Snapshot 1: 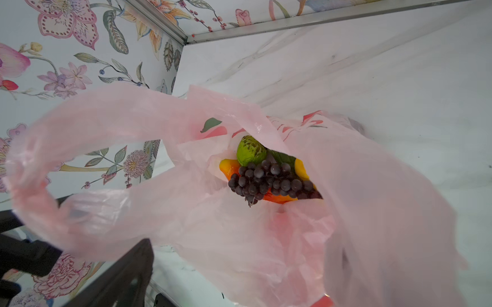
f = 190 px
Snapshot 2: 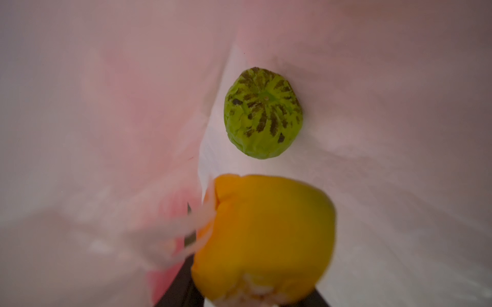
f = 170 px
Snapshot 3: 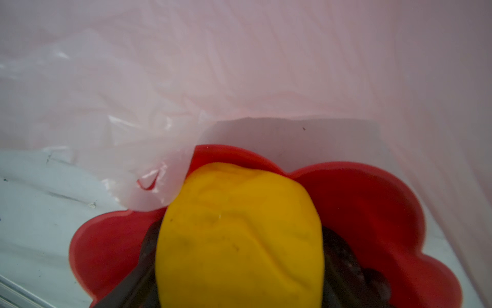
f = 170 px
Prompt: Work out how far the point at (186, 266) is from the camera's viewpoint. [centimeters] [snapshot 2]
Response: 6.5 cm.

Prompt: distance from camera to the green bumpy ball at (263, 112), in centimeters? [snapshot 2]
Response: 12.0 cm.

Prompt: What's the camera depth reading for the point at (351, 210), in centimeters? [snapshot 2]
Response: 13.7 cm.

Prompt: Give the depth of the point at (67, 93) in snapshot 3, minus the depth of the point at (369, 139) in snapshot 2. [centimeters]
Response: 2.1 cm.

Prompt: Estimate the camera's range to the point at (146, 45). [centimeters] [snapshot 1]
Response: 59.6 cm.

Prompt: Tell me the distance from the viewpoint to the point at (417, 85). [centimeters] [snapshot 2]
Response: 8.0 cm.

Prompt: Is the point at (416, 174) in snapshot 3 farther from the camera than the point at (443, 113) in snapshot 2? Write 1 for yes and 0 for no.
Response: 1

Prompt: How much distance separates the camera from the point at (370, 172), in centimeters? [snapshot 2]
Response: 11.3 cm.

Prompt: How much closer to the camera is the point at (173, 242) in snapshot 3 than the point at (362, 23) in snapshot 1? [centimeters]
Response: 31.0 cm.

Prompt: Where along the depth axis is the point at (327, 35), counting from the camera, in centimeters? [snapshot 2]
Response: 10.9 cm.

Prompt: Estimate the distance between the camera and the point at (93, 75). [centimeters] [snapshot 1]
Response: 50.1 cm.

